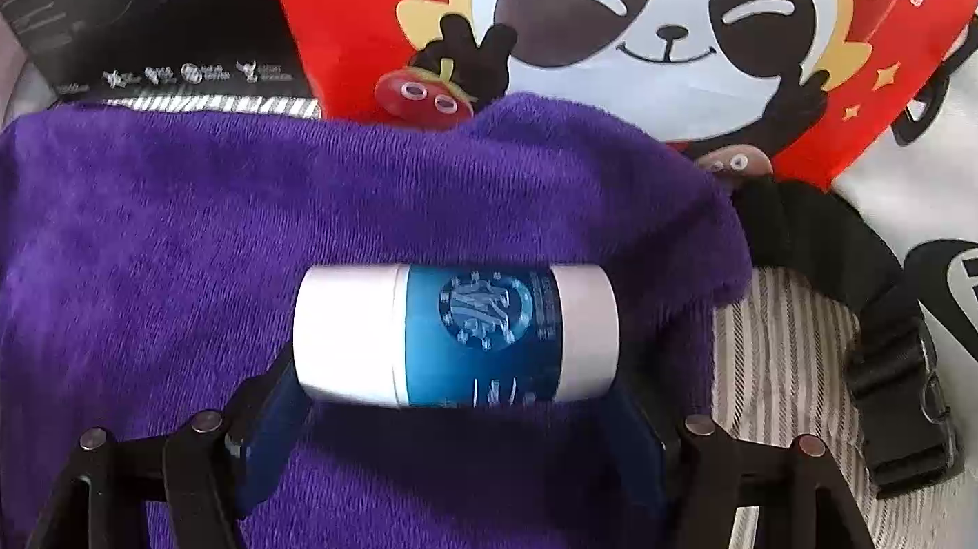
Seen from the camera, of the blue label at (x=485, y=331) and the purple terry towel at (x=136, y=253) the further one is the purple terry towel.
